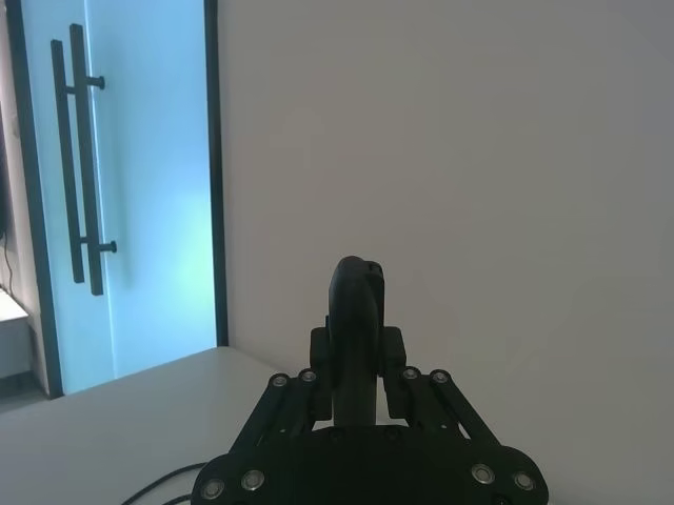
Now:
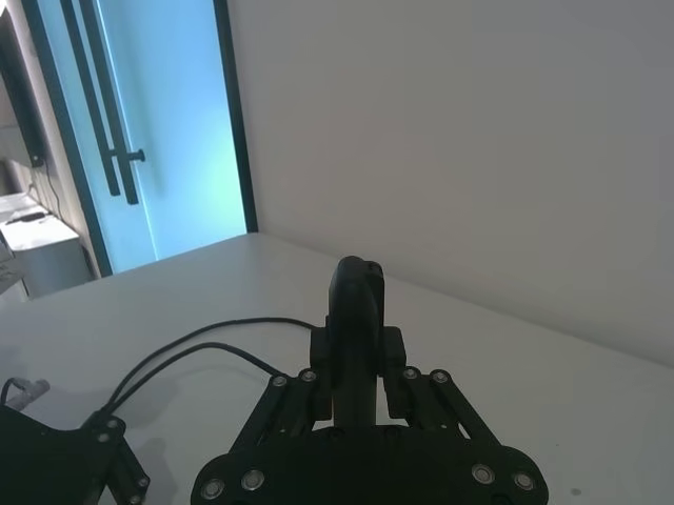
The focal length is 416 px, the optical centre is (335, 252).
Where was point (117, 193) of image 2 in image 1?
[81, 280]
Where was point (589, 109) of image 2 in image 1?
[541, 283]
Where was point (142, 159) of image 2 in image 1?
[114, 250]
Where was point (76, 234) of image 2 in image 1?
[25, 312]
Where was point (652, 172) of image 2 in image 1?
[597, 344]
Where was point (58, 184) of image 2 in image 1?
[15, 257]
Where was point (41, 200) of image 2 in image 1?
out of view
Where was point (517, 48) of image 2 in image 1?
[480, 223]
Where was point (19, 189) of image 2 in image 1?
out of view
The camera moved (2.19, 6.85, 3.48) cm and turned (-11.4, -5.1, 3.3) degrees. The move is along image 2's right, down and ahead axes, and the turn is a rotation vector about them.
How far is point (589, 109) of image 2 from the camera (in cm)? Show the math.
Same point in image 1: (541, 283)
Lens distortion: small
Corrected for the turn = (541, 283) rotated by (11.4, 5.1, -3.3) degrees = (590, 186)
Shift in y = 186 - 109 = 77 px
Pixels from centre = 186 - 252 = -66 px
Depth = (focal length × move down - pixels from centre × move ahead) / shift = (416 × 6.85 - (-66) × 3.48) / 77 = (2849.6 - (-229.68)) / 77 = 3079.28 / 77 = 40.0 cm
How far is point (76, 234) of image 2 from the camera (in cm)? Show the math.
Same point in image 1: (25, 312)
Lens distortion: small
Corrected for the turn = (25, 312) rotated by (11.4, 5.1, -3.3) degrees = (84, 243)
Shift in y = 243 - 234 = 9 px, too small to triangulate
Depth ≈ 252.8 cm
